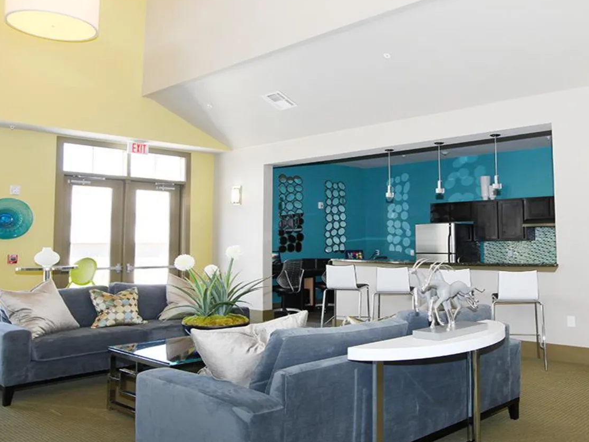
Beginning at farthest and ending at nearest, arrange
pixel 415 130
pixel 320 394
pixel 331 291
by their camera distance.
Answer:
pixel 331 291 > pixel 415 130 > pixel 320 394

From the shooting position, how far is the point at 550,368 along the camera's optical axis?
495 cm

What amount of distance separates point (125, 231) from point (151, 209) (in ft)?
1.78

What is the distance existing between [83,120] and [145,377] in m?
5.71

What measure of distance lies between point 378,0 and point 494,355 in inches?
131

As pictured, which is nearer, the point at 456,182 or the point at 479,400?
the point at 479,400

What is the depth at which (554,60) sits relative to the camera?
4915 millimetres

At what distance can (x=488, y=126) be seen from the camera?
5.87 meters

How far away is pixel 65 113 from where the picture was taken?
7.64 metres

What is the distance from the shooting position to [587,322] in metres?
5.04

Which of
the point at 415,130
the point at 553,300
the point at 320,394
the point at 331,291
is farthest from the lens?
the point at 331,291

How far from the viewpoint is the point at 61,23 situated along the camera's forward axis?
5.30 m

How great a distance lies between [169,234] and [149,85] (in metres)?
2.34

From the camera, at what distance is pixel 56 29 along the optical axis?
5.39 metres

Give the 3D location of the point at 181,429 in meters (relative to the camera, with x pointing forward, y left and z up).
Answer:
(2.63, 0.51, -0.96)

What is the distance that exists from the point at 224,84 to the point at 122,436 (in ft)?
16.1

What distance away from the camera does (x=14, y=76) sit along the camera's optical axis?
23.9 feet

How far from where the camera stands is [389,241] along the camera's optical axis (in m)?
10.8

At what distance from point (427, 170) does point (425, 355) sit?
318 inches

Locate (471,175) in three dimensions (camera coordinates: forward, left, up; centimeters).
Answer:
(930, -309, 79)

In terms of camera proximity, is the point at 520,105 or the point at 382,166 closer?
the point at 520,105

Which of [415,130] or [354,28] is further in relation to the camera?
[415,130]

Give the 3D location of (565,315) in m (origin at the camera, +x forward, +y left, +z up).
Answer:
(5.22, -2.71, -0.94)
